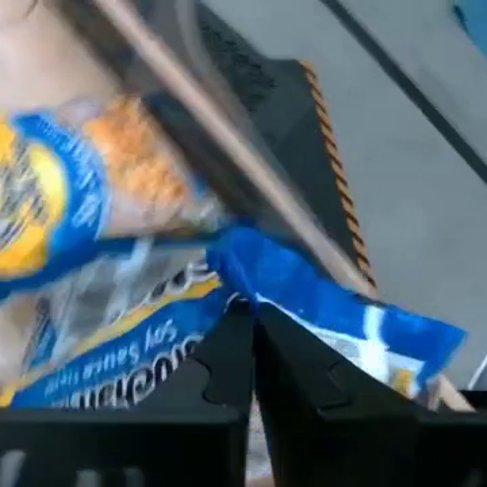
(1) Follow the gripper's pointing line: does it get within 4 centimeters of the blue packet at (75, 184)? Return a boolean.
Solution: false
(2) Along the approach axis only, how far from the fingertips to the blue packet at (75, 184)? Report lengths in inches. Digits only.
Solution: 3.1
